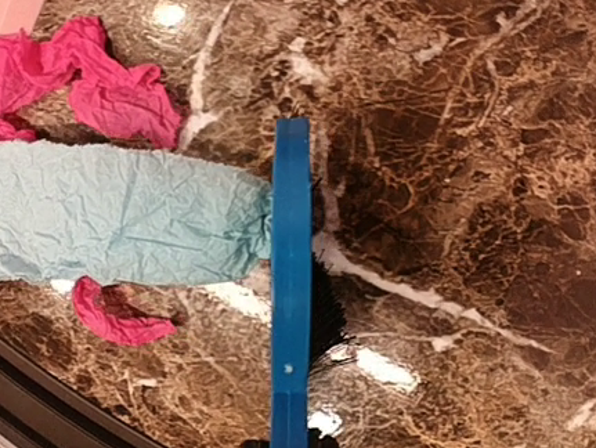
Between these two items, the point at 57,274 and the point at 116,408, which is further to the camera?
the point at 116,408

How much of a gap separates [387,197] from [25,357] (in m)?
0.179

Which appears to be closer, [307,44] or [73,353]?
[307,44]

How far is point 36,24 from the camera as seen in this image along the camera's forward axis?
174 mm

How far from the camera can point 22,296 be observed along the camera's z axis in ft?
0.623

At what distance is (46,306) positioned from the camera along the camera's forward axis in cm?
18.9

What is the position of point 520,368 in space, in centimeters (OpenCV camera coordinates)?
(8.9, 5.8, 16.9)

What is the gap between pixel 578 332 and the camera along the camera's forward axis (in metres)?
0.165

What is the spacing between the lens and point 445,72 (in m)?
0.159

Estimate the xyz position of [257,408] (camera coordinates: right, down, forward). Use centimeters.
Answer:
(-1.6, 7.5, 18.3)

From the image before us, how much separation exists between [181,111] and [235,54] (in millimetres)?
29

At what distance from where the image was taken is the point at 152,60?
6.70 inches

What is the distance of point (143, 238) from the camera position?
0.506ft

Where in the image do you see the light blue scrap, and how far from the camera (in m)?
[119,216], 0.154 m

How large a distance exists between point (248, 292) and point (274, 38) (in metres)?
0.095

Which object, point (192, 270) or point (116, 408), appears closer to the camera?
point (192, 270)

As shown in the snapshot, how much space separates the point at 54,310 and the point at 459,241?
17.1cm

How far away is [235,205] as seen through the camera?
0.156m
